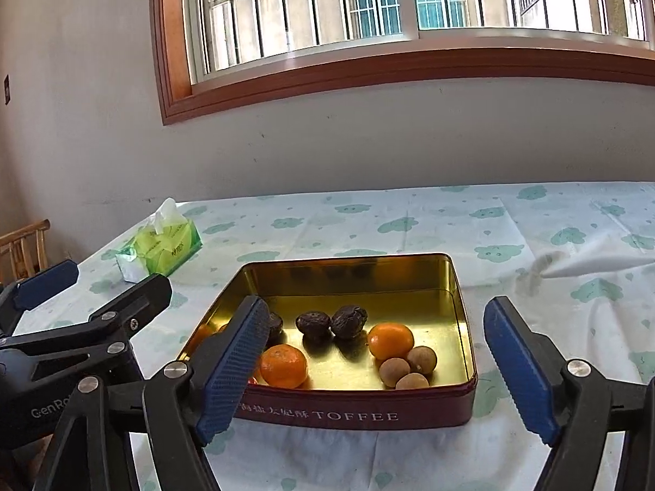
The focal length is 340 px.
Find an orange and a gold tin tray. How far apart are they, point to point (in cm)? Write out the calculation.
Orange: at (388, 339), depth ≈ 26.8 cm
Gold tin tray: at (412, 289), depth ≈ 36.4 cm
Difference across the image ≈ 3.6 cm
Depth difference = 36.4 − 26.8 = 9.6 cm
Distance = √(difference across the image² + depth difference²) = √(3.6² + 9.6²) = 10.3 cm
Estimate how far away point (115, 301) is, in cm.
11.1
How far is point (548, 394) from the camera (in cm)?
6.6
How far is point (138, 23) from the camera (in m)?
0.757
